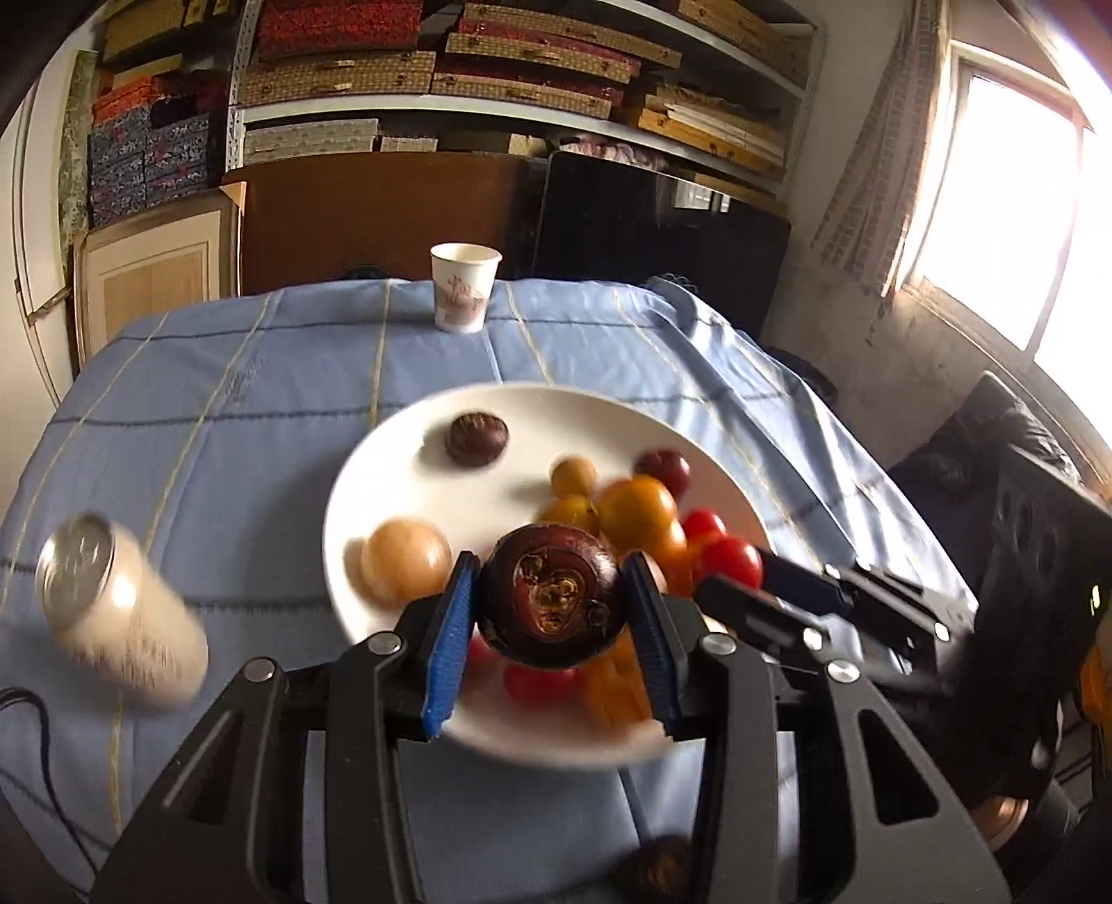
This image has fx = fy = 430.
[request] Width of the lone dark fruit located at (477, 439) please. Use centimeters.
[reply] 3.8 centimeters
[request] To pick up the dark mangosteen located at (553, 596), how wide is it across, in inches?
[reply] 1.5 inches
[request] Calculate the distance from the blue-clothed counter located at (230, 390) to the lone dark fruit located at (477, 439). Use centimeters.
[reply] 24.4 centimeters
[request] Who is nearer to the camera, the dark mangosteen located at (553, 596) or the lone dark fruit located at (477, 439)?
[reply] the dark mangosteen
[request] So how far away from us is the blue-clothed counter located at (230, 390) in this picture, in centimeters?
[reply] 29.9 centimeters
